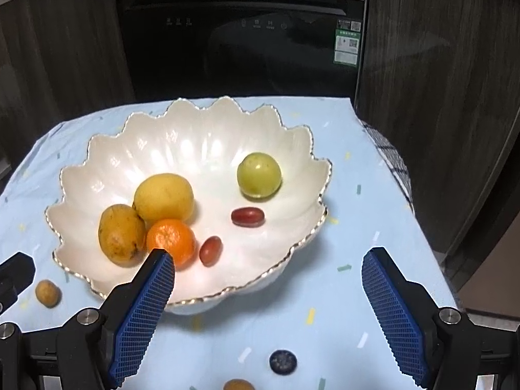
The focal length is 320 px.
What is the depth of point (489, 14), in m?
0.368
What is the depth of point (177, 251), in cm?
26.3
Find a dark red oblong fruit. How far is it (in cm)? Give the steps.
Location: (247, 216)
Edge pixels: (231, 217), (264, 217)
Size in pixels = 264 - 231 = 33 px
Physical size ≈ 3.3 cm
Depth = focal length * physical size / size in pixels = 320 * 3.3 / 33 = 32.0 cm
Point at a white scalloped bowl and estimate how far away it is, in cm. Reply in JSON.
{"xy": [199, 144], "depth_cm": 39.3}
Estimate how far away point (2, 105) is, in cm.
47.9
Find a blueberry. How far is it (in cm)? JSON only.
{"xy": [281, 361], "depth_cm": 20.4}
